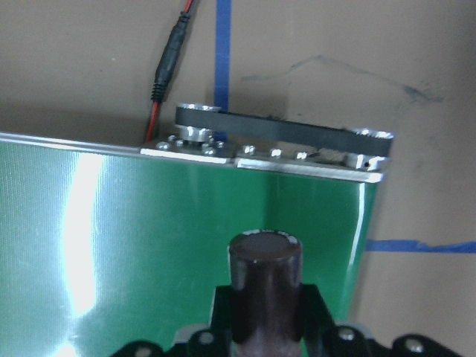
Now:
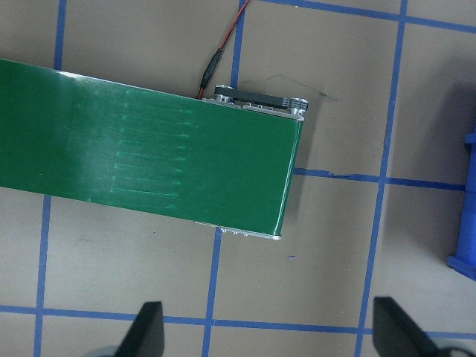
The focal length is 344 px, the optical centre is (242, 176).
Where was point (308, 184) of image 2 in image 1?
[377, 267]
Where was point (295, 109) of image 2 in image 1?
[360, 157]
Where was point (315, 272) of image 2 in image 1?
out of view
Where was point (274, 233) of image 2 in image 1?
out of view
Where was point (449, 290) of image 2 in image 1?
out of view
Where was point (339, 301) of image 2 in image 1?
out of view
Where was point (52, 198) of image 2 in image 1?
out of view
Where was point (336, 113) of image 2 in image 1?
[438, 128]
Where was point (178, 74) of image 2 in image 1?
[105, 75]
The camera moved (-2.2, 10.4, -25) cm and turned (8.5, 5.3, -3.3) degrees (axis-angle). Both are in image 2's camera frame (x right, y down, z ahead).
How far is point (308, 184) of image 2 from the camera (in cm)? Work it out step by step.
Match in image 1: (377, 267)
Lens distortion: small
Corrected for the turn = (377, 267) rotated by (-8.5, -5.3, 3.3) degrees = (341, 327)
Parallax in y = 327 - 184 = 143 px
Pixels from centre = 327 - 176 = 151 px
Depth = (focal length * move down - pixels from centre * move ahead) / parallax = (344 * 10.4 - 151 * (-25)) / 143 = (3577.6 - (-3775)) / 143 = 7352.6 / 143 = 51.4 cm
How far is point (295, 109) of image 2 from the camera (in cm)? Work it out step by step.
Match in image 1: (360, 157)
Lens distortion: small
Corrected for the turn = (360, 157) rotated by (-8.5, -5.3, 3.3) degrees = (325, 214)
Parallax in y = 214 - 109 = 105 px
Pixels from centre = 214 - 176 = 38 px
Depth = (focal length * move down - pixels from centre * move ahead) / parallax = (344 * 10.4 - 38 * (-25)) / 105 = (3577.6 - (-950)) / 105 = 4527.6 / 105 = 43.1 cm
